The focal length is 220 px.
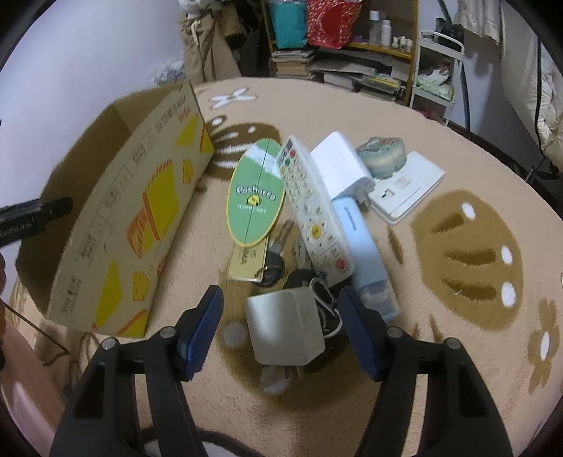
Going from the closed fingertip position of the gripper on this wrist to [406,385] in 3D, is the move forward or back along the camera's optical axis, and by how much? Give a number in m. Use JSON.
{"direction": "back", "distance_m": 0.086}

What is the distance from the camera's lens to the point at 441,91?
0.546m

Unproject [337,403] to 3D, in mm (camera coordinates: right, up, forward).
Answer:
(42, -124, 118)

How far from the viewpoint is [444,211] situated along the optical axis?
178mm

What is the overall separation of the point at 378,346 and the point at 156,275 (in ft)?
0.634

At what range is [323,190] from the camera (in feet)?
0.561

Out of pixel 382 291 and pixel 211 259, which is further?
pixel 211 259

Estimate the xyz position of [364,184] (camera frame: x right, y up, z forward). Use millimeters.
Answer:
(72, 42, 173)

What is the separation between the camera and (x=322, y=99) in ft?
1.033

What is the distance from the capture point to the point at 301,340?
0.383 feet

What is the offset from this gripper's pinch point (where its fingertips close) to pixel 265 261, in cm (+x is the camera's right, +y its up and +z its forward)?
(-1.3, 1.4, 4.6)

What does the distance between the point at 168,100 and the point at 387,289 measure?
0.238 metres

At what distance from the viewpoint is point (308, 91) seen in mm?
336

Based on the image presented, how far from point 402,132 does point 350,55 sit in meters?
0.813

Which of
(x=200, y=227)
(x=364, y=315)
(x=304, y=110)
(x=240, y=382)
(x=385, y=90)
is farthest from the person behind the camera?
(x=385, y=90)

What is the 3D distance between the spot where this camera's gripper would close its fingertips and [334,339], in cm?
6.0

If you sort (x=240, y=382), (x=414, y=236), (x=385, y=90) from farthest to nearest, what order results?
1. (x=385, y=90)
2. (x=414, y=236)
3. (x=240, y=382)

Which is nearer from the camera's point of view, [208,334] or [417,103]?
[208,334]

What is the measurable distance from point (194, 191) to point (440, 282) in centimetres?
26.7

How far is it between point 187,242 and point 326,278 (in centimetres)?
13.6

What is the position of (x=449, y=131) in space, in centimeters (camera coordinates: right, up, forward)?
(28.5, 17.1, 25.2)

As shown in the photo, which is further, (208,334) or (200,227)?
(200,227)

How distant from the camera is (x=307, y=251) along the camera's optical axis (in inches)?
7.19

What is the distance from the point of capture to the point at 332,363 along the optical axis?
0.136 metres

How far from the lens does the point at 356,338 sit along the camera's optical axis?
7.8 centimetres

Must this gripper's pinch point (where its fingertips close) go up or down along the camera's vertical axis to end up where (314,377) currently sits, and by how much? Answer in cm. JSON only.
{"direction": "down", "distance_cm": 6.9}

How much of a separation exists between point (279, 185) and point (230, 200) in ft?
0.173
